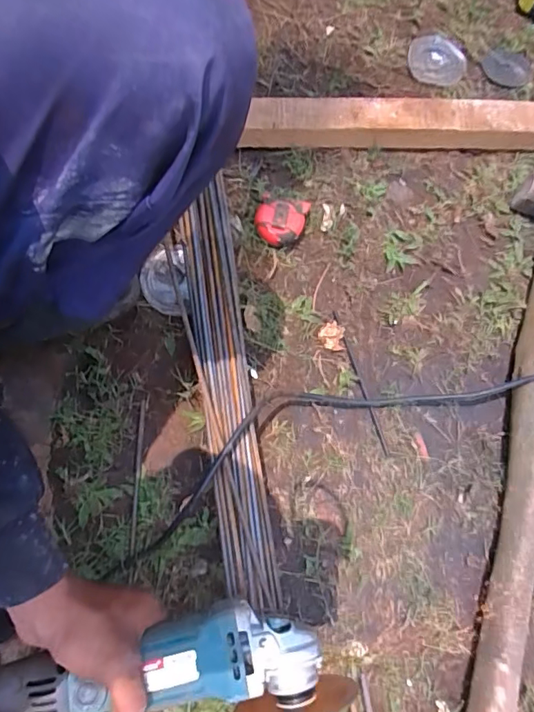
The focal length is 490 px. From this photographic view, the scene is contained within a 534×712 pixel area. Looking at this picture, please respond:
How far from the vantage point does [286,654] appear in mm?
361

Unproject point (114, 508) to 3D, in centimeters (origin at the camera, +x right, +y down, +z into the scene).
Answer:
(-16.2, 16.3, 50.9)

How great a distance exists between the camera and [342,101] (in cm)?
66.2

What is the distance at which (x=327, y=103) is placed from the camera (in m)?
0.663

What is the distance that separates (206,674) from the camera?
13.64 inches

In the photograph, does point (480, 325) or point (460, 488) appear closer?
point (460, 488)

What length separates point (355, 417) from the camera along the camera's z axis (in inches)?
21.92

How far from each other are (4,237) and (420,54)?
0.702 m

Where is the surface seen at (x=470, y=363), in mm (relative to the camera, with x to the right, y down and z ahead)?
(242, 9, 590)

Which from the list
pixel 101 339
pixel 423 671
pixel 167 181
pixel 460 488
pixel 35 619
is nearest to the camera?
pixel 167 181

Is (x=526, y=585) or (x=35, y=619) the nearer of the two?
(x=35, y=619)

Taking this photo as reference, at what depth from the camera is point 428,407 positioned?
0.568 meters

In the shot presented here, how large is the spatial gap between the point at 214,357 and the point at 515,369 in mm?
342

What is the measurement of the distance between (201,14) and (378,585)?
0.493 m

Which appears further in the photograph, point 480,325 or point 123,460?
point 480,325

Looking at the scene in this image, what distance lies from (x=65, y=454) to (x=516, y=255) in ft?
1.994

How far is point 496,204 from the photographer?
0.668m

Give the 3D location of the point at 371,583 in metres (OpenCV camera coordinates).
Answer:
(0.105, 0.229, 0.487)

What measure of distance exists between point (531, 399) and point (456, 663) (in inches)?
11.11

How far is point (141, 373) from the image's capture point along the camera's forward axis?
577 millimetres

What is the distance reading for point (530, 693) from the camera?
1.515 feet

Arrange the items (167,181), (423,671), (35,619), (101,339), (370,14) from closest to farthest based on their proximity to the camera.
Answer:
(167,181)
(35,619)
(423,671)
(101,339)
(370,14)

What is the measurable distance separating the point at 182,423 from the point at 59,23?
1.305 ft
